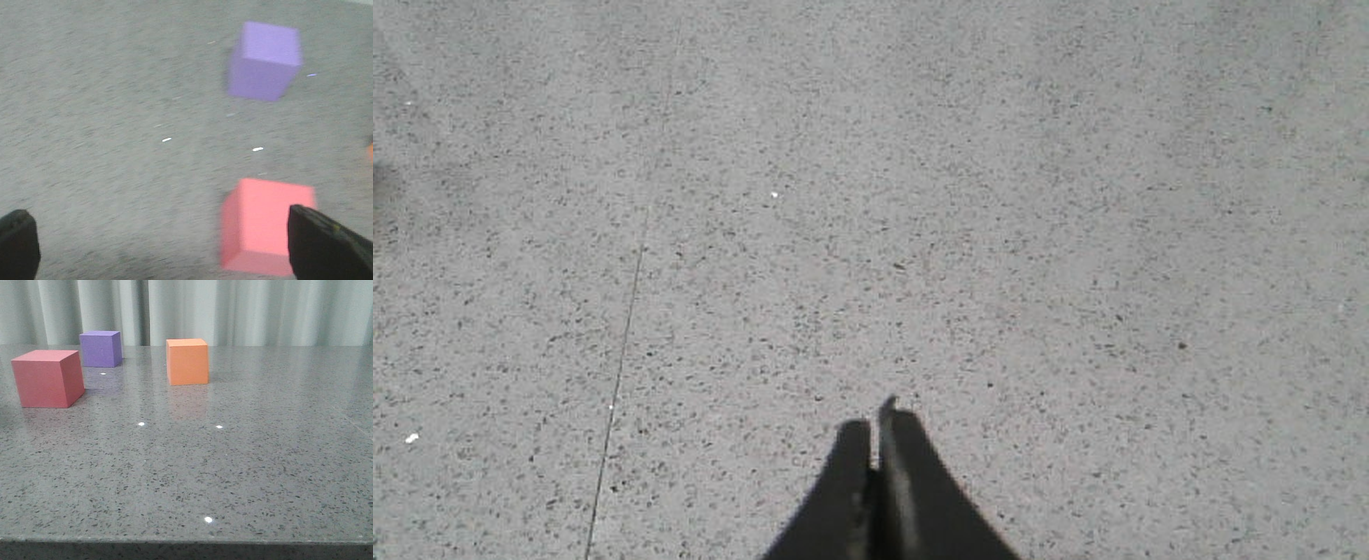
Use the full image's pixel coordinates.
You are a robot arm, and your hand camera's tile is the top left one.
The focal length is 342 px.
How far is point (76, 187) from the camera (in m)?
0.329
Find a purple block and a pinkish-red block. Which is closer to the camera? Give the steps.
Purple block: at (264, 60), depth ~ 36.5 cm
Pinkish-red block: at (260, 224), depth ~ 26.6 cm
Depths: 26.6 < 36.5
Closer to the camera: pinkish-red block
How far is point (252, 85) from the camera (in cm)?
39.8
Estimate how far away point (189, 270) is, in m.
0.301
